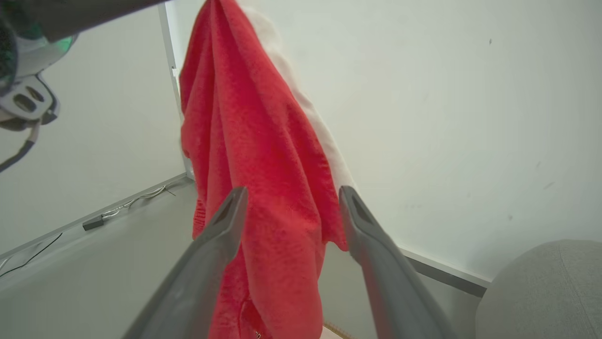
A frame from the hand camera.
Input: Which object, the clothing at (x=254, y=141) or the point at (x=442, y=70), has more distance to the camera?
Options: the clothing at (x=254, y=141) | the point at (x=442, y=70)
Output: the point at (x=442, y=70)
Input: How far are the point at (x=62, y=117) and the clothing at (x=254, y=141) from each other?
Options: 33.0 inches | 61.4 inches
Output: 33.0 inches
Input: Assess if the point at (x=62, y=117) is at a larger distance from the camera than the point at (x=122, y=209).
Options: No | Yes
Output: No
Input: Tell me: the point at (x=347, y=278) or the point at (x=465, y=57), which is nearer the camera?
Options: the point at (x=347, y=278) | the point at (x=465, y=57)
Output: the point at (x=465, y=57)
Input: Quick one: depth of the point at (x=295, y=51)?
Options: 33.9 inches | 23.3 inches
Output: 23.3 inches
